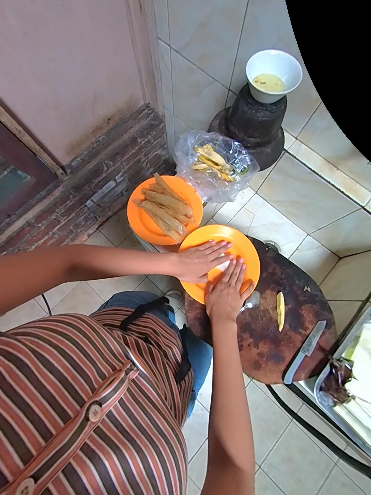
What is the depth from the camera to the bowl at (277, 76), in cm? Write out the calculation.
Opposite edges: (246, 75), (302, 75)
Physical size across the line of sight ~ 14.2 cm
Size in the image = 302 - 246 = 56 px
Focal length ~ 200 px
Distance from the camera = focal length * physical size / size in the image = 200 * 14.2 / 56 = 50.7 cm
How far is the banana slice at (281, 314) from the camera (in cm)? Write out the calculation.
Opposite edges: (280, 291), (280, 332)
Physical size across the line of sight ~ 10.5 cm
Size in the image = 332 - 291 = 41 px
Distance from the camera = focal length * physical size / size in the image = 200 * 10.5 / 41 = 51.2 cm
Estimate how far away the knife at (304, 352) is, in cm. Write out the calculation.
Opposite edges: (325, 320), (284, 384)
Physical size across the line of sight ~ 18.8 cm
Size in the image = sqrt((325 - 284)**2 + (384 - 320)**2) = 76 px
Distance from the camera = focal length * physical size / size in the image = 200 * 18.8 / 76 = 49.5 cm
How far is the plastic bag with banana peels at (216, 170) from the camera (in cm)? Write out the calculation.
Opposite edges: (181, 134), (240, 192)
Physical size across the line of sight ~ 24.4 cm
Size in the image = sqrt((240 - 181)**2 + (192 - 134)**2) = 83 px
Distance from the camera = focal length * physical size / size in the image = 200 * 24.4 / 83 = 58.8 cm
